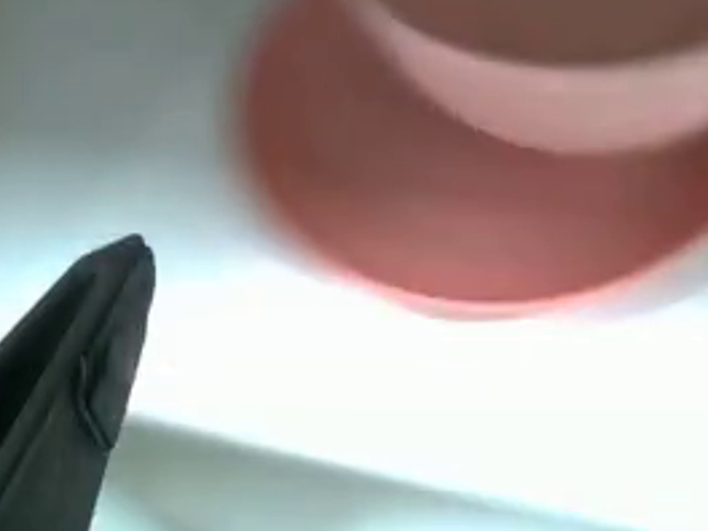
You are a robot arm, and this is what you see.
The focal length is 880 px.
Question: Next: the spot at pixel (x=331, y=476) or the spot at pixel (x=154, y=207), which is closer to the camera?
Answer: the spot at pixel (x=331, y=476)

Question: Next: the spot at pixel (x=215, y=197) or the spot at pixel (x=486, y=358), which is closer to the camera?
Answer: the spot at pixel (x=486, y=358)

Question: Next: the spot at pixel (x=441, y=151) or the spot at pixel (x=54, y=73), which is closer to the camera?
Answer: the spot at pixel (x=441, y=151)

Question: Give me the direct distance from the spot at pixel (x=486, y=358) to the spot at pixel (x=441, y=151).
Answer: about 0.062 meters

Question: Quick one: depth of the spot at pixel (x=529, y=258)?
Answer: about 0.222 meters

